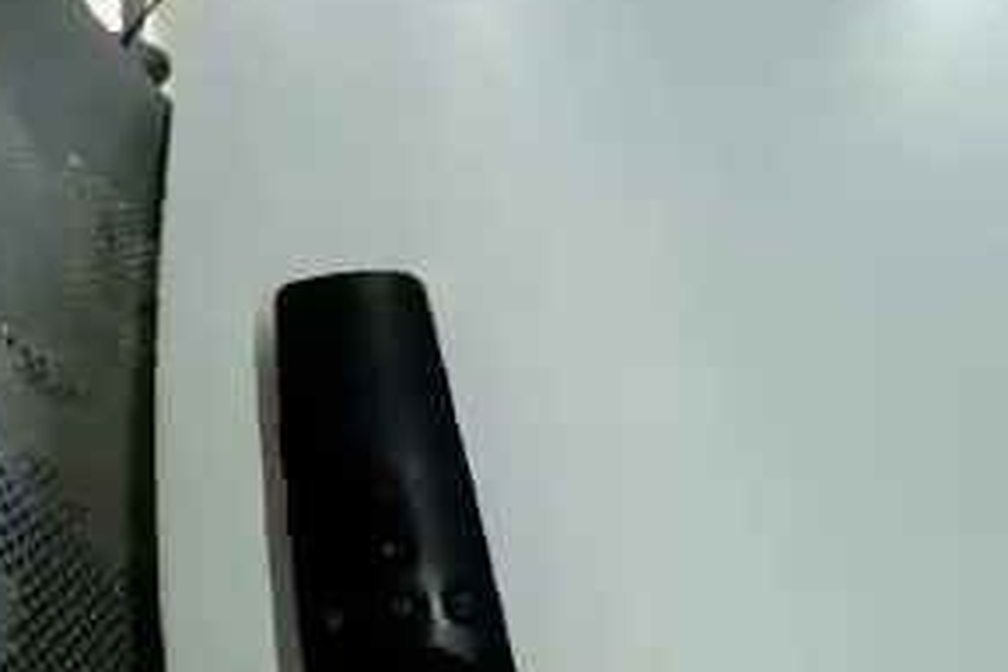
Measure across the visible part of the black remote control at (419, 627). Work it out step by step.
True span ≈ 3.5 cm
Edge pixels: (297, 642), (502, 617)
Span in the image = √((502 − 297)² + (642 − 617)²) = 207 px
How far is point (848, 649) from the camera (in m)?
0.130
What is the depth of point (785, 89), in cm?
26.0
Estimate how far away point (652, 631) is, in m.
0.137
